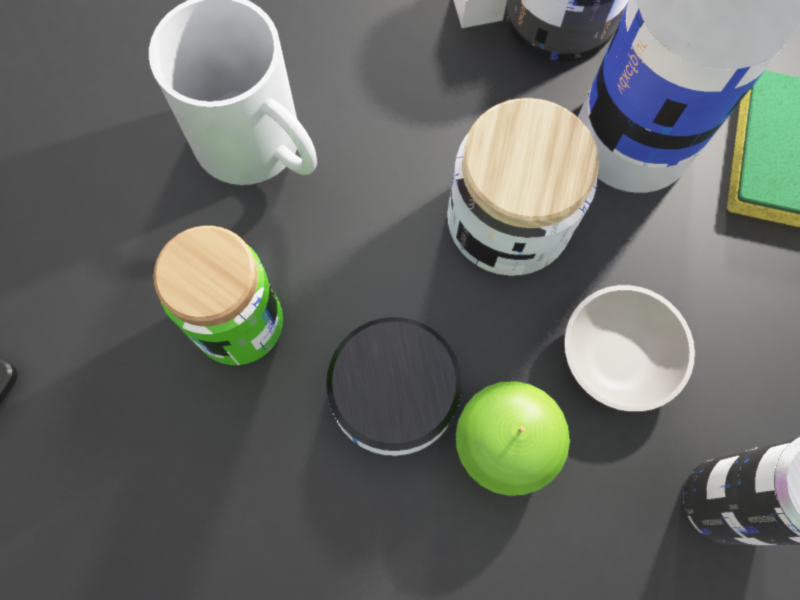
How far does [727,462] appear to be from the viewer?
17.85 inches

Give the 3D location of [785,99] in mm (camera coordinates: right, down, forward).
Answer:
(276, -143, 564)

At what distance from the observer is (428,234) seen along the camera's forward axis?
0.56m

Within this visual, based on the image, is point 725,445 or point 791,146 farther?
point 791,146

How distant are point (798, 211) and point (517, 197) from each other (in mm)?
218

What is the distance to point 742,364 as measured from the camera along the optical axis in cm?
53.2

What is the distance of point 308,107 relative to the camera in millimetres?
586

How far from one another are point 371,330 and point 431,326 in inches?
2.14

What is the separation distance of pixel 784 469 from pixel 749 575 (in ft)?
0.48

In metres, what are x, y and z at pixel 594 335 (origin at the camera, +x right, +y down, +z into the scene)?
(0.131, 0.024, 0.533)

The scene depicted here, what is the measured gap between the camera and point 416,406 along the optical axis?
48.6 centimetres

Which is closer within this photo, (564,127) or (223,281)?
(223,281)

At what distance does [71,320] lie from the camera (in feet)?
1.76

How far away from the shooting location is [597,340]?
1.745 feet

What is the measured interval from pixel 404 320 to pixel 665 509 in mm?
206

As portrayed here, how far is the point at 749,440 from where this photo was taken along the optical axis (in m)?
0.52

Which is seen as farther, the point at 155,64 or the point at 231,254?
the point at 155,64
